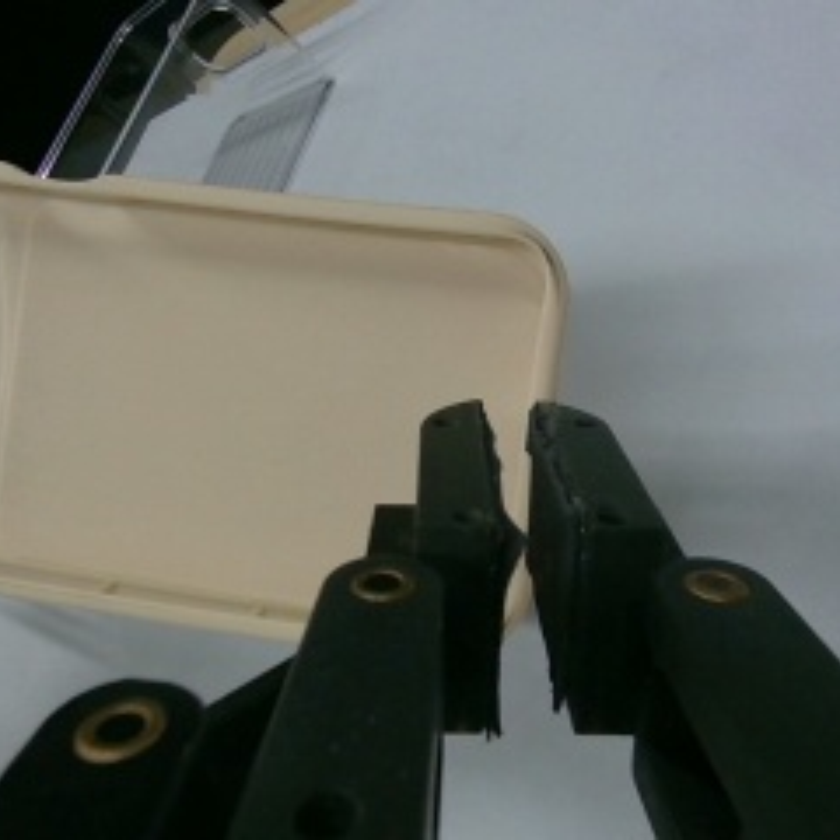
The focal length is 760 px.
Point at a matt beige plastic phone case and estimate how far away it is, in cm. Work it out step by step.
Pixel: (141, 362)
Edge pixels: (106, 607), (151, 182)
Size in pixels = √((151 − 106)² + (607 − 182)²) = 427 px
Physical size ≈ 7.8 cm
Depth = focal length × physical size ÷ size in pixels = 760 × 7.8 ÷ 427 = 13.9 cm
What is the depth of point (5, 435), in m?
0.153
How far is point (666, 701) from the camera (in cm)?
6.8
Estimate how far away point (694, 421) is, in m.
0.166
